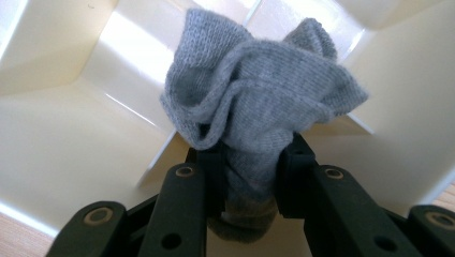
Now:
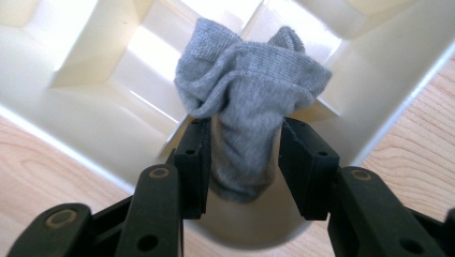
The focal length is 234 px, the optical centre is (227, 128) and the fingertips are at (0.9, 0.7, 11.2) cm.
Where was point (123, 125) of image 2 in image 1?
[95, 145]
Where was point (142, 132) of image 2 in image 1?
[120, 149]
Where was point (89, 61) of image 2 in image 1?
[43, 59]
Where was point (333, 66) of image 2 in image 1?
[354, 64]
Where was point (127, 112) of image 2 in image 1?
[101, 124]
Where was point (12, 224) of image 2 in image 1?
out of view
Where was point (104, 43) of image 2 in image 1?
[63, 35]
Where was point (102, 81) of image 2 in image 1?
[68, 83]
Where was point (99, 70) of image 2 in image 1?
[61, 69]
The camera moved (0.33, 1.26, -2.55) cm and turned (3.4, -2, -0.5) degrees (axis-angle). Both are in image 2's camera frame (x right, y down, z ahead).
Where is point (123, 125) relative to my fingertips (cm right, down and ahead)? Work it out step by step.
Same point in image 1: (95, 145)
Lens distortion: small
Without the rotation = (95, 145) rotated by (-3.4, 2, 0.5) degrees = (105, 157)
Shift in y = 157 - 125 = 32 px
Pixels from centre = 157 - 128 = 29 px
Depth = (focal length · move down - pixels from centre · move ahead) / shift = (234 · 1.26 - 29 · (-2.55)) / 32 = (294.84 - (-73.95)) / 32 = 368.79 / 32 = 11.5 cm
Right of the camera = (x - centre x) · depth / focal length = (123 - 227) · 11.5 / 234 = -5.1 cm
Down from the camera = (y - centre y) · depth / focal length = (125 - 128) · 11.5 / 234 = -0.1 cm
Offset = (right, down, depth) - fingertips = (-5.1, -0.1, 11.5) - (0.9, 0.7, 11.2) = (-6.0, -0.8, 0.3) cm
Between the fingers? no
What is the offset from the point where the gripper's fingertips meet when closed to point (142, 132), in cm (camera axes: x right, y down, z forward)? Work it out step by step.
Same point in image 1: (120, 149)
Lens distortion: small
Without the rotation = (120, 149) rotated by (-3.4, 2, 0.5) degrees = (129, 162)
Shift in y = 162 - 132 = 30 px
Pixels from centre = 162 - 128 = 34 px
Depth = (focal length · move down - pixels from centre · move ahead) / shift = (234 · 1.26 - 34 · (-2.55)) / 30 = (294.84 - (-86.7)) / 30 = 381.54 / 30 = 12.7 cm
Right of the camera = (x - centre x) · depth / focal length = (142 - 227) · 12.7 / 234 = -4.6 cm
Down from the camera = (y - centre y) · depth / focal length = (132 - 128) · 12.7 / 234 = 0.2 cm
Offset = (right, down, depth) - fingertips = (-4.6, 0.2, 12.7) - (0.9, 0.7, 11.2) = (-5.5, -0.5, 1.5) cm
Between the fingers? no
